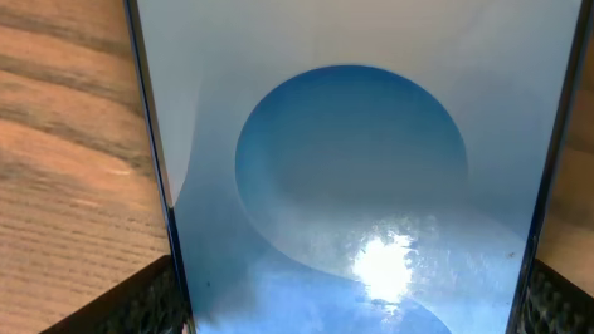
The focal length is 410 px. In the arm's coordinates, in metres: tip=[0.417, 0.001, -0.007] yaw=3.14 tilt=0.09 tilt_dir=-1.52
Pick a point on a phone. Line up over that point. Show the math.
Phone: pixel (360, 37)
Where the gripper would land: (349, 280)
Offset right in the picture ≈ 0.002 m
Offset up in the picture ≈ 0.057 m
Picture right, in the arm's axes = (cos(yaw), sin(yaw)) = (cos(3.14), sin(3.14)) = (-1.000, 0.002)
Picture up, in the arm's axes = (-sin(yaw), cos(yaw)) = (-0.002, -1.000)
Move = offset right · picture right + offset up · picture up = 0.002 · (-1.000, 0.002) + 0.057 · (-0.002, -1.000) = (-0.002, -0.057) m
New position = tip + move = (0.417, 0.001) + (-0.002, -0.057) = (0.415, -0.056) m
Distance to move = √((-0.002)² + (-0.057)²) = 0.057 m
Lined up before the move (within 0.02 m)? 0.057 ≥ 0.02, so no
